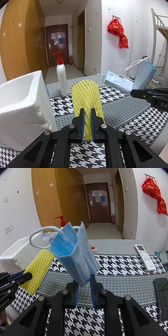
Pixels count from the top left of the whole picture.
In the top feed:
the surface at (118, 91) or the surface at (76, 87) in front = surface at (76, 87)
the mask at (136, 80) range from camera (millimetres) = 165
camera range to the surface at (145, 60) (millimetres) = 120
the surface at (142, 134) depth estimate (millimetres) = 166
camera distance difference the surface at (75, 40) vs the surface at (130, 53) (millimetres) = 1194
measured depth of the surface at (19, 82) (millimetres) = 188
